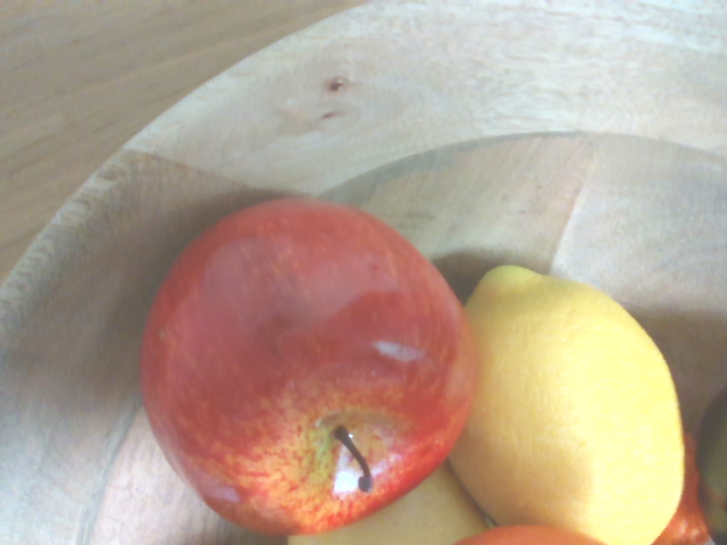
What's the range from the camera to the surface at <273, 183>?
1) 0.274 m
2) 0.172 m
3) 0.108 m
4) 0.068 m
2
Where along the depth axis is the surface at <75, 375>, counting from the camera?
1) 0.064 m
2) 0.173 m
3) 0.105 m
2
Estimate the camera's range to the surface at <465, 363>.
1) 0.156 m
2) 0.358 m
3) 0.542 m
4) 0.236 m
1
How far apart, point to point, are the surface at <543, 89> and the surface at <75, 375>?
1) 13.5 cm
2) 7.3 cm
1
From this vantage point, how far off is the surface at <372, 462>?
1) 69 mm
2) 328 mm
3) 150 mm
3
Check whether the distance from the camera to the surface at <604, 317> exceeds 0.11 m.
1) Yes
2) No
1
